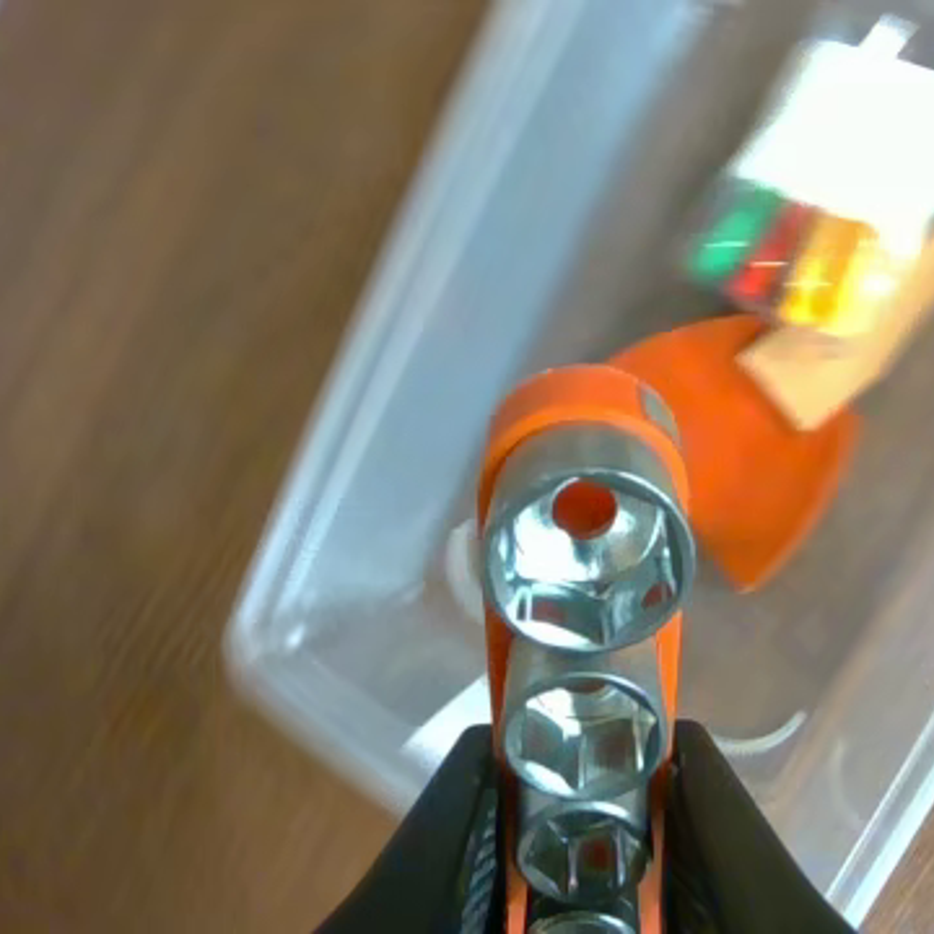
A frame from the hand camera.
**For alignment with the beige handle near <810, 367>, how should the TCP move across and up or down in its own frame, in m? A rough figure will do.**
right by 0.07 m, down by 0.02 m

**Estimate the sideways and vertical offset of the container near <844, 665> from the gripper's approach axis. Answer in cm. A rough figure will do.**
right by 9 cm, down by 13 cm

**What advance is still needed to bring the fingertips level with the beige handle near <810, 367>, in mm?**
202 mm

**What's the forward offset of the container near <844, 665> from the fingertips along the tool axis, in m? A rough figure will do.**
0.17 m

